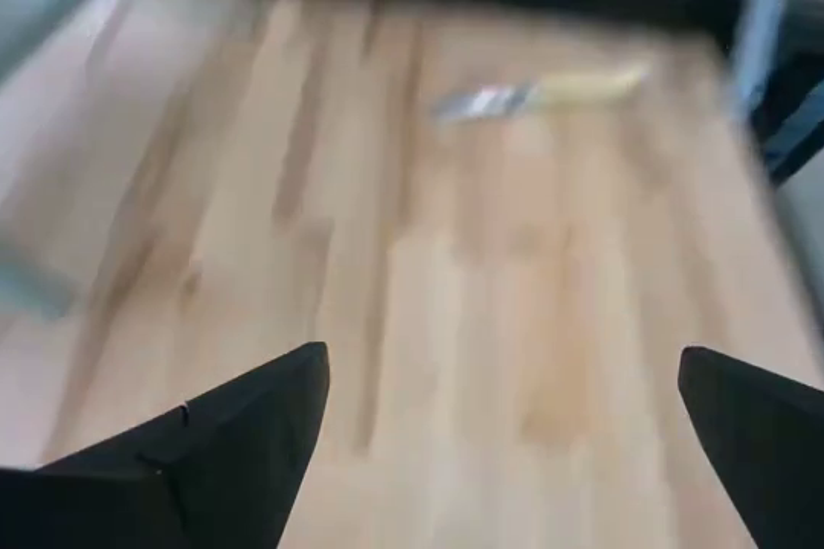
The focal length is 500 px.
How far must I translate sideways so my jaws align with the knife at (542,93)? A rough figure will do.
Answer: right by 6 cm
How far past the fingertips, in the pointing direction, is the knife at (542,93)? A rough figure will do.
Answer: ~39 cm
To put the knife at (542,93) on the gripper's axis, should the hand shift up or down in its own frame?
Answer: up
